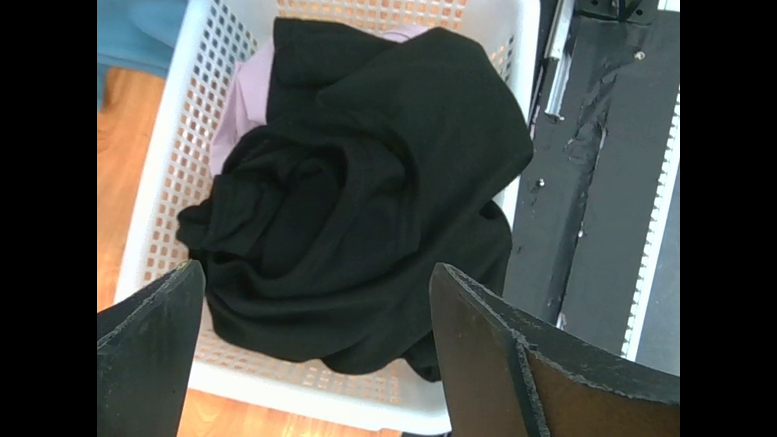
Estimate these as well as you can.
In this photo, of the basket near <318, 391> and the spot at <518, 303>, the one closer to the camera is the basket near <318, 391>.
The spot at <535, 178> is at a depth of 0.480 m.
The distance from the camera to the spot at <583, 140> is 0.485 m.
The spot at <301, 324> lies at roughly 0.336 m from the camera.
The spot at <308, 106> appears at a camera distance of 0.355 m.
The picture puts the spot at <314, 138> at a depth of 0.316 m.
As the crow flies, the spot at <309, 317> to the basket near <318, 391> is 0.054 m.
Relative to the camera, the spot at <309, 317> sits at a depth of 0.332 m.
